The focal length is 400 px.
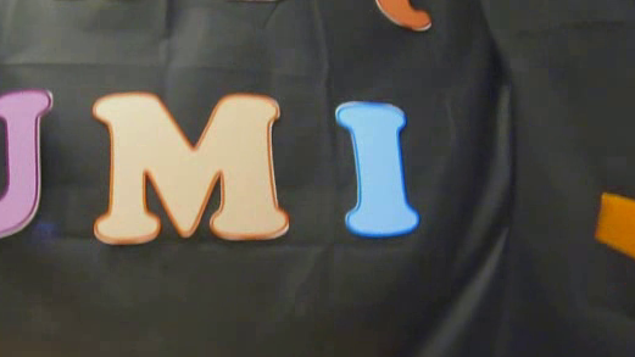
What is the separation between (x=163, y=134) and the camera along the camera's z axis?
0.654m

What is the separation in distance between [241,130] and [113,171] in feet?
0.816

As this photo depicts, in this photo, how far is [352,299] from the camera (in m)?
0.757

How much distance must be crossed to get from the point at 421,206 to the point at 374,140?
0.177 meters

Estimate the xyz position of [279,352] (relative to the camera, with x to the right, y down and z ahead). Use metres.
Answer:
(-0.052, 0.388, 0.713)

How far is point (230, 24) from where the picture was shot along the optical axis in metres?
0.749

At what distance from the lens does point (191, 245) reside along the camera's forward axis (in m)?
0.653

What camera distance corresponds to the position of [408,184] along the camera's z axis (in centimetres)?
81.5

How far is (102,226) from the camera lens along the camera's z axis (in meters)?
0.601

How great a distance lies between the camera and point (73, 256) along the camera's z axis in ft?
1.904

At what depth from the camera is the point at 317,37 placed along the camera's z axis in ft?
2.664

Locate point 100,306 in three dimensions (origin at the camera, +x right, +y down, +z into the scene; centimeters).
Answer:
(-38.7, 26.8, 59.6)

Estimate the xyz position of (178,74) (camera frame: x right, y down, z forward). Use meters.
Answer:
(-0.244, -0.229, 0.689)

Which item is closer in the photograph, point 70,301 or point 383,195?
point 70,301

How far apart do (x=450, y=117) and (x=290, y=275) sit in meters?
0.545

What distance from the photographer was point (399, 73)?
87.4cm

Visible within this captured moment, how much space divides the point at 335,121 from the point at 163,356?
2.055 ft

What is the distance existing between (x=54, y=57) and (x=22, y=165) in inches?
10.18

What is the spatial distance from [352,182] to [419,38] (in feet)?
1.558

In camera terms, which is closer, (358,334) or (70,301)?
(70,301)
